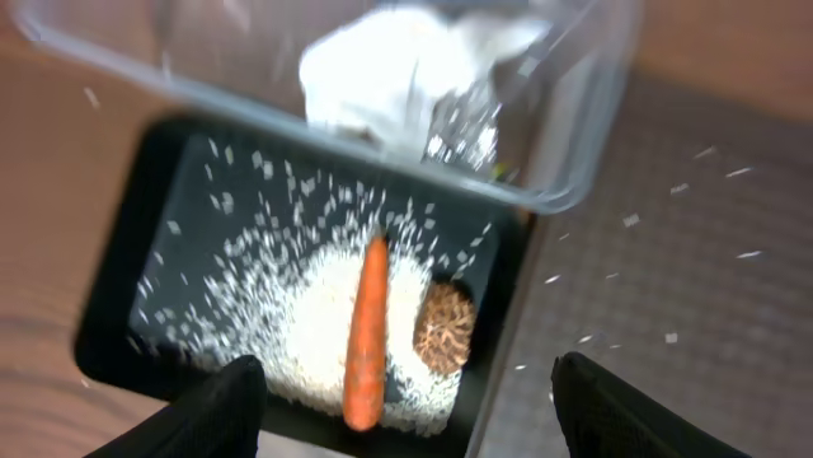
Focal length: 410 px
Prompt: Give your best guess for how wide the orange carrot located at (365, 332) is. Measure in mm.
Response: It's about 25 mm across.

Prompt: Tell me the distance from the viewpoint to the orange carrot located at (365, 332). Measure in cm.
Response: I'd estimate 29.1 cm.

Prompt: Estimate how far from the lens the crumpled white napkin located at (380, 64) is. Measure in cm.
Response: Its depth is about 28.7 cm.

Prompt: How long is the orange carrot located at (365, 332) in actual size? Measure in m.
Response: My estimate is 0.140 m.

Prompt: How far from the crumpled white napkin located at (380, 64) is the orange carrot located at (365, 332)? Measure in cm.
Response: Roughly 18.8 cm in a straight line.

